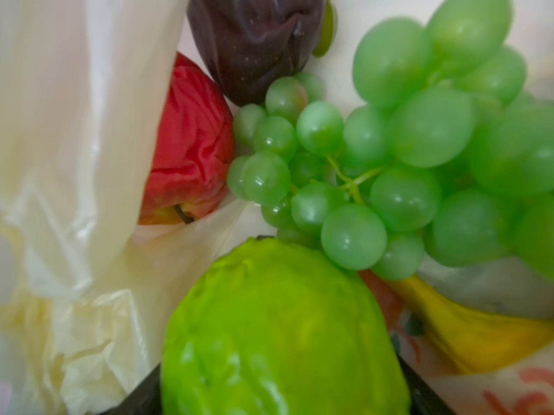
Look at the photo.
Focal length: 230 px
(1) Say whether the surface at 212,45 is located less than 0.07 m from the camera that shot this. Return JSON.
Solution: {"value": false}
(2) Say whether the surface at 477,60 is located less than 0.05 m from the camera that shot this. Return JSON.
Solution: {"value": false}
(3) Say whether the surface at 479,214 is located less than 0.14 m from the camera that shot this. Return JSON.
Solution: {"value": true}
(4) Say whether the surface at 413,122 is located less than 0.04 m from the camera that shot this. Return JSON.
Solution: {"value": false}
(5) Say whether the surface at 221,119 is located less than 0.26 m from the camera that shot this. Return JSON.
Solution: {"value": true}
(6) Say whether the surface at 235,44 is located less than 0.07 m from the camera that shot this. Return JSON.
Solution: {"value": false}
